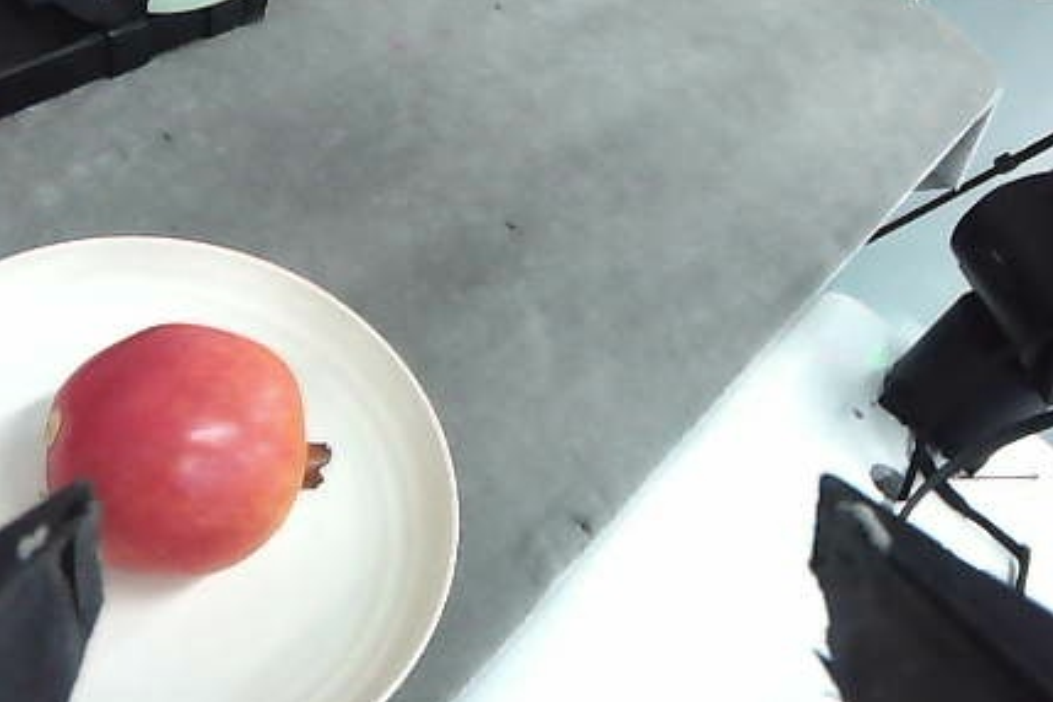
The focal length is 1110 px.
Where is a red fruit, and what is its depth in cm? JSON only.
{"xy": [177, 418], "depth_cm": 32.9}
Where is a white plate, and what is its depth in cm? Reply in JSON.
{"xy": [222, 676], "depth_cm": 34.8}
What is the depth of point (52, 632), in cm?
10.9
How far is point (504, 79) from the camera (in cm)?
62.7
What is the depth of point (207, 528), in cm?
32.8
